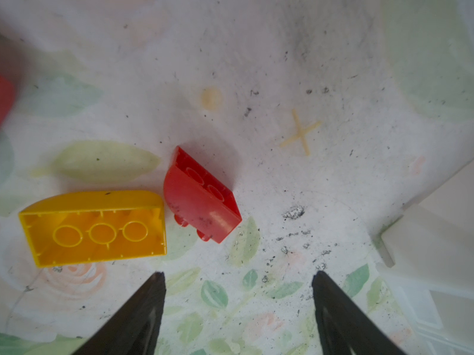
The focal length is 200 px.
Suppose each object is pasted where the other one was. Is the small red lego at x=200, y=201 now to the left or right of the faint yellow cross? Right.
Cutting a strip off one side of this photo to lose the faint yellow cross but keep the small red lego at x=200, y=201, which side should I cut, left or right? Right.
